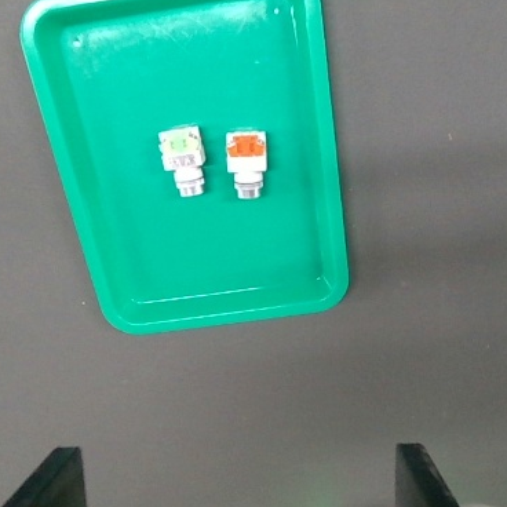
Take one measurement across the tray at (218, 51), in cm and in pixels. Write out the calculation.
Actual size ≈ 26.4 cm
Edge pixels: (60, 173), (333, 128)
Apparent size = √((333 − 60)² + (173 − 128)²) = 277 px
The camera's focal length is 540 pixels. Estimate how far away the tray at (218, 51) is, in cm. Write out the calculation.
Distance = focal length × actual size ÷ apparent size = 540 × 26.4 ÷ 277 = 51.5 cm
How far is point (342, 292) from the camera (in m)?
0.560
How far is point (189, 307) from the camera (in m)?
0.584
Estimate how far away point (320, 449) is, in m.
0.677
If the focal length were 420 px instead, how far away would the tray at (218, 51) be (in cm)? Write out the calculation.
Distance = focal length × actual size ÷ apparent size = 420 × 26.4 ÷ 277 = 40.0 cm
